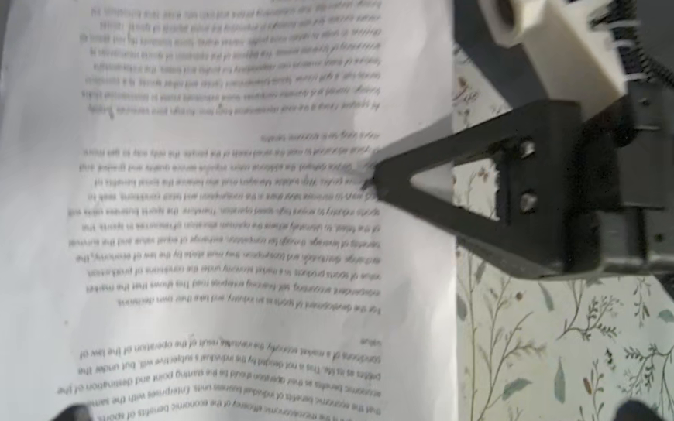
Find out if the text sheet located at 236,120 is farther than 20 inches from the camera
Answer:
No.
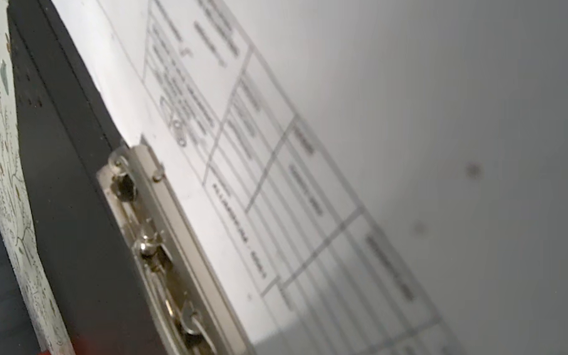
Find out if the metal clip located at 177,287 is farther than 6 inches from the camera
Answer:
No.
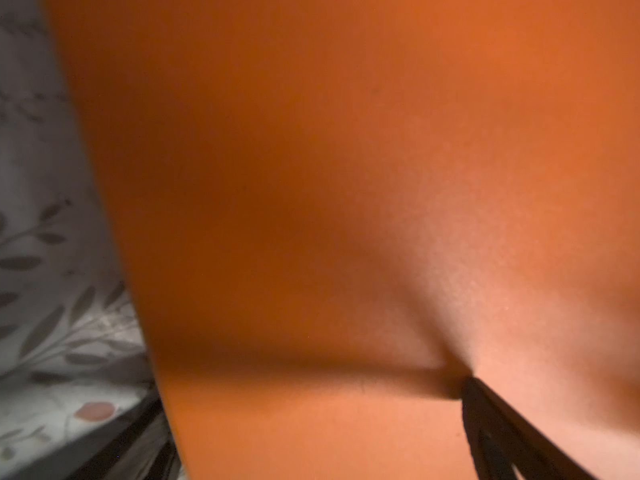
Find out if the point at 340,385 is farther than 2 inches from the camera
Answer:
Yes.
